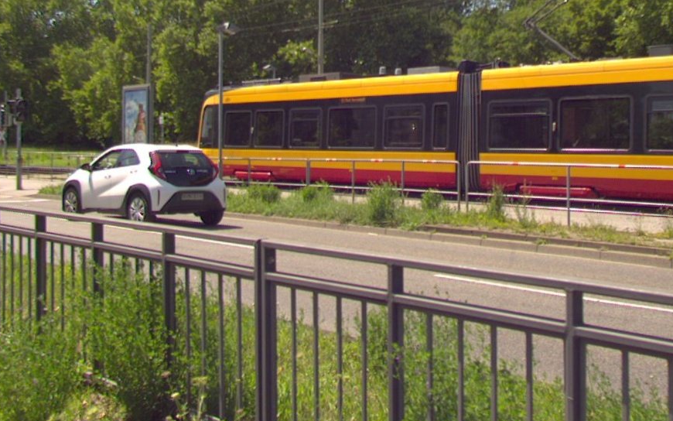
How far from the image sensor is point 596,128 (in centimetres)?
1995

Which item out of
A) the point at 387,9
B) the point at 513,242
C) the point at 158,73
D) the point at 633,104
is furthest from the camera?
the point at 158,73

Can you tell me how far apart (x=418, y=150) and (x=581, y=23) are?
122 feet

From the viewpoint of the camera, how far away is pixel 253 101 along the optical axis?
26279mm

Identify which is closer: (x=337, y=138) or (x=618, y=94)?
(x=618, y=94)

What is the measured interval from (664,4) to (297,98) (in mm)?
37656

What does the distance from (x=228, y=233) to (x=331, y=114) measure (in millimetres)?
10514

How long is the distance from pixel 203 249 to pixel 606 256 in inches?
228

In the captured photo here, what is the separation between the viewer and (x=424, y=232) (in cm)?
1306

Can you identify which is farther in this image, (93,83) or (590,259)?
(93,83)

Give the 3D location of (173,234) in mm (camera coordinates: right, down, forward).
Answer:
(-2803, 373, 13565)

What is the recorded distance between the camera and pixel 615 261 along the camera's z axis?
10469mm

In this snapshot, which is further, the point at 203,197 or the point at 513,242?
the point at 203,197

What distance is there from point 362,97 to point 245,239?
10.8 m

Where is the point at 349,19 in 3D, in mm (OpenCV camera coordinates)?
(1113, -16068, 65778)

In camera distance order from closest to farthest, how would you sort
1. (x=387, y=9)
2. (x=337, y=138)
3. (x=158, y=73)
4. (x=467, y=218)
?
(x=467, y=218) → (x=337, y=138) → (x=387, y=9) → (x=158, y=73)

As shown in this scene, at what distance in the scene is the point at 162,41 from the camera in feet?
221

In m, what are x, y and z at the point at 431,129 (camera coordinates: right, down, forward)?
(2.56, -2.13, 20.62)

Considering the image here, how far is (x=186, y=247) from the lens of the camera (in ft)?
38.5

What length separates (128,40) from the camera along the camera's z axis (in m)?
74.2

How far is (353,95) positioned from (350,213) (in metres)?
9.18

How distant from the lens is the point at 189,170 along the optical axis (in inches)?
552

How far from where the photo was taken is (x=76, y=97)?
7821 cm
